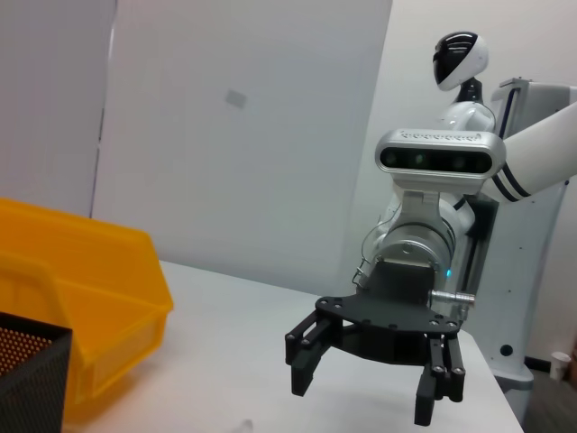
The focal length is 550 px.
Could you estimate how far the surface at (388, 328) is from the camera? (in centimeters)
35.3 cm
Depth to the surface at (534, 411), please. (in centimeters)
249.1 cm
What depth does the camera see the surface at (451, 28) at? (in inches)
100.2 in
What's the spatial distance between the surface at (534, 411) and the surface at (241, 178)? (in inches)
87.8 in
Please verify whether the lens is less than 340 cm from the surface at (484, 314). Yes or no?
Yes
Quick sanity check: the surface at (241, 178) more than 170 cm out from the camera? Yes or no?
No
